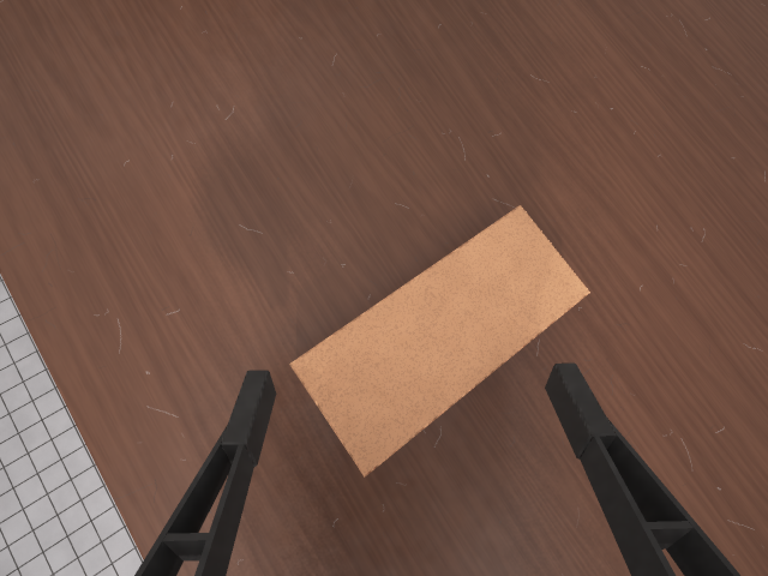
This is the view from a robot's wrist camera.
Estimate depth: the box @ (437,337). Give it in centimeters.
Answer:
Somewhere near 15.1 cm.
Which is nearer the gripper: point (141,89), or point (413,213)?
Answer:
Point (413,213) — that one's closer.
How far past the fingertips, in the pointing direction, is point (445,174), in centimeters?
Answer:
10.5 cm forward.
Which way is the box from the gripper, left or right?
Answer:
Easy: right.
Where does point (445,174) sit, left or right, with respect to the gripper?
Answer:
It's right for point (445,174).
